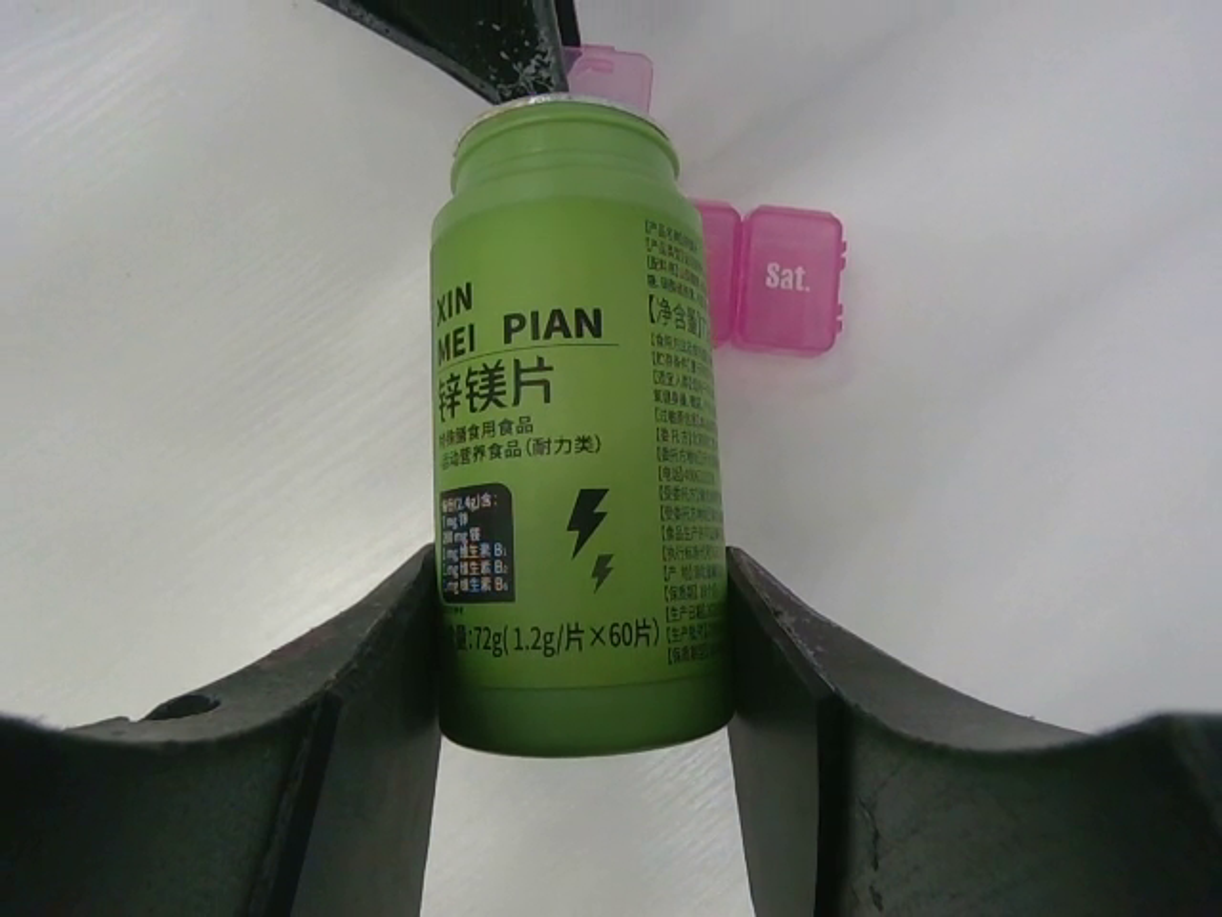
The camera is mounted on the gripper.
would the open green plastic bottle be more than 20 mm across Yes.
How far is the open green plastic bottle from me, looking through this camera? 108 mm.
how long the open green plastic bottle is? 100 mm.
